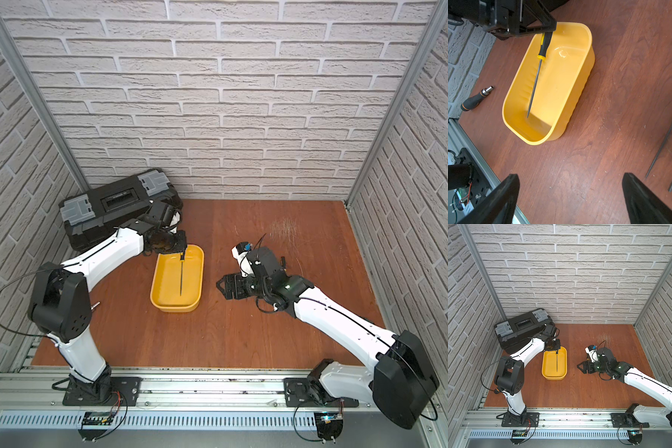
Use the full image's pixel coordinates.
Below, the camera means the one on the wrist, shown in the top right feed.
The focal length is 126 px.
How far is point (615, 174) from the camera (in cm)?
22.0
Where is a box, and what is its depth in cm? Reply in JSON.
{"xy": [572, 97], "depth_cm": 24.3}
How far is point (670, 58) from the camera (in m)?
0.222
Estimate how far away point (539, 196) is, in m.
0.276
